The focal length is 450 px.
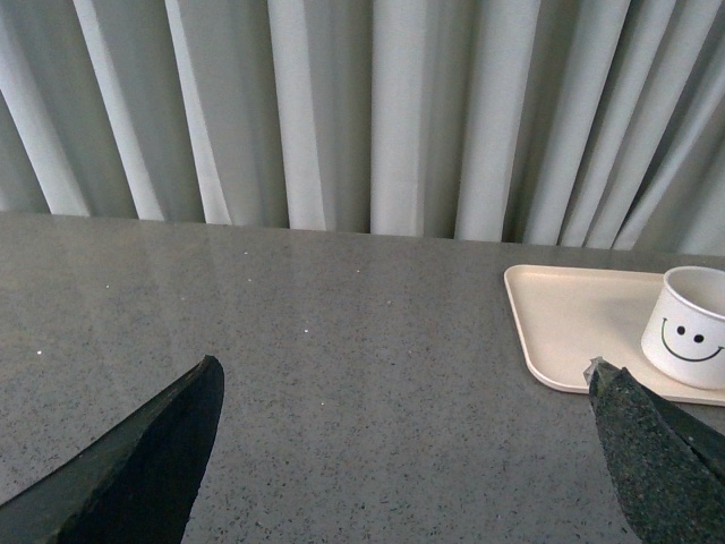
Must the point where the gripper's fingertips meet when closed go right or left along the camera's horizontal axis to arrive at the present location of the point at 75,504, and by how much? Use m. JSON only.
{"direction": "left", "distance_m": 0.047}

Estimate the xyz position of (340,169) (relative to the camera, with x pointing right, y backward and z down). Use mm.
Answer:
(-32, -678, -164)

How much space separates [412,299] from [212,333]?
23.5 centimetres

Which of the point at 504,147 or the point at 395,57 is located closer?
the point at 395,57

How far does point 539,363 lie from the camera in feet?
1.493

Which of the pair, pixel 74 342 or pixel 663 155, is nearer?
pixel 74 342

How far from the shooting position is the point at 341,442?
0.370m

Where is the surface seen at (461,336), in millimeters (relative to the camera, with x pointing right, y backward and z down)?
(108, -492, 62)

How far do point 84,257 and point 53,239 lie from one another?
0.094 meters

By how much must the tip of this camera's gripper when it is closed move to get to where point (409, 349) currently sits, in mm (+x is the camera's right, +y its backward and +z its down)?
(41, -370, 52)

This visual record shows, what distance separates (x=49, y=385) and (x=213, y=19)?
0.454 m

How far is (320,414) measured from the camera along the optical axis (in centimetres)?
39.6

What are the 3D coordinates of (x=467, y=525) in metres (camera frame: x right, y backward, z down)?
(0.074, -0.314, 0.172)

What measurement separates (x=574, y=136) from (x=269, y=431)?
515mm

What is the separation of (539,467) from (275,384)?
238 mm

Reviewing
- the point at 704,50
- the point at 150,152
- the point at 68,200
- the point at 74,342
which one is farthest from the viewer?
the point at 68,200

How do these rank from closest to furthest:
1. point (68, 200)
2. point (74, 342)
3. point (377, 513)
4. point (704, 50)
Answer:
point (377, 513), point (74, 342), point (704, 50), point (68, 200)

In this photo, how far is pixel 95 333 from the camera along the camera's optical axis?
1.602 ft

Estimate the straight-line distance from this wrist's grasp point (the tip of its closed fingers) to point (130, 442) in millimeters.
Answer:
55

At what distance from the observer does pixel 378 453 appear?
1.189 ft

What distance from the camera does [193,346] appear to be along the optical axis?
472mm

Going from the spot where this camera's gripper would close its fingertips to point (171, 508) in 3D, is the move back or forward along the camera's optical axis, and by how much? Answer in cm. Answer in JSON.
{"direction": "back", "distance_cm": 2.2}

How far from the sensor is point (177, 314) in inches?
20.46

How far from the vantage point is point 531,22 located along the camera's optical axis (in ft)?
1.674

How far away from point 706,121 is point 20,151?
0.986 m

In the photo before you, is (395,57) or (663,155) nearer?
(395,57)

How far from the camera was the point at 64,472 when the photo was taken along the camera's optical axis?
0.066m
